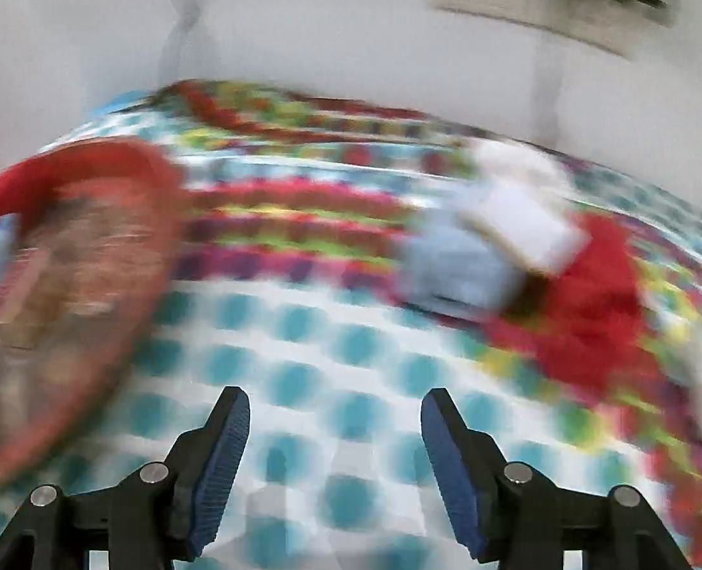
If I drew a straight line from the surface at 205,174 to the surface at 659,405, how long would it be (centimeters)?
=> 34.1 cm
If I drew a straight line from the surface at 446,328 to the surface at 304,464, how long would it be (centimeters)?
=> 9.8 cm
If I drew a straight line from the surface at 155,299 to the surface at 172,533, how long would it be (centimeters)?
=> 13.3 cm
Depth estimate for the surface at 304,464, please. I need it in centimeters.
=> 15.3 cm
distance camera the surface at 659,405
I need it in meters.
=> 0.161 m
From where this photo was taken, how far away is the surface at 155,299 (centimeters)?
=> 17.1 cm
